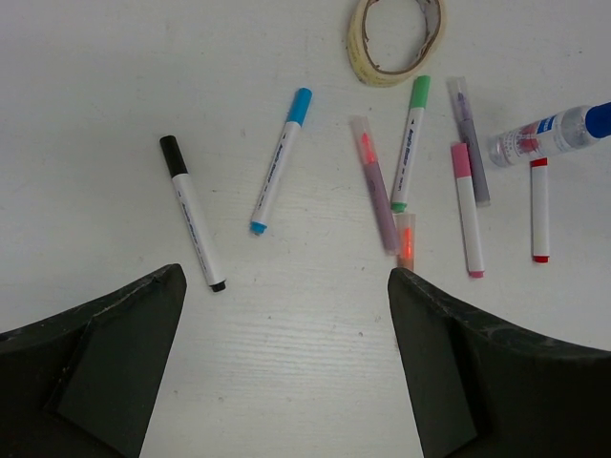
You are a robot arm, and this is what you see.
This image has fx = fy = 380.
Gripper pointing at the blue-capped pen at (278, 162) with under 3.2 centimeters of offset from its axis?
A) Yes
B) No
B
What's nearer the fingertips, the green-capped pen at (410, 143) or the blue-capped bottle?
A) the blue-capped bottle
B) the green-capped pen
B
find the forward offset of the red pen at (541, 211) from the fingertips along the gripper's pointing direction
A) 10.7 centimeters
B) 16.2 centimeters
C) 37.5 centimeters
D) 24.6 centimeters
B
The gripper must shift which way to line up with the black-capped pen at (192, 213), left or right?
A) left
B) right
A
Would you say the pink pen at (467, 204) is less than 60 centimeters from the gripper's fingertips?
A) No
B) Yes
B
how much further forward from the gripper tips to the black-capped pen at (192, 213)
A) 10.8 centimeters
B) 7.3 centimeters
A
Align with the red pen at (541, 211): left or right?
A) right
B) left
A
